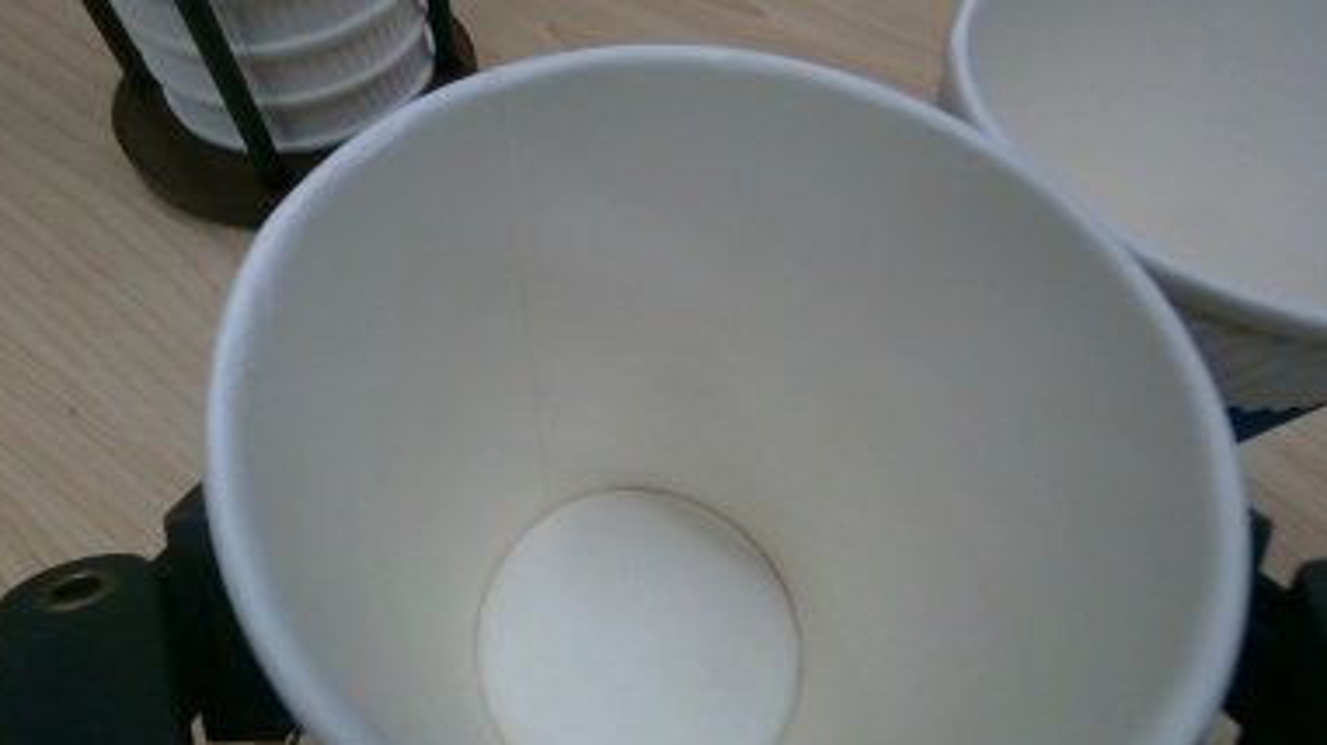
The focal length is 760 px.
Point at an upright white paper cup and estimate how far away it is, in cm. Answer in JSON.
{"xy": [698, 468], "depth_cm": 13.2}
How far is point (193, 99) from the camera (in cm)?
19.5
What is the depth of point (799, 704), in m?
0.116
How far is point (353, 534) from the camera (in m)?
0.077
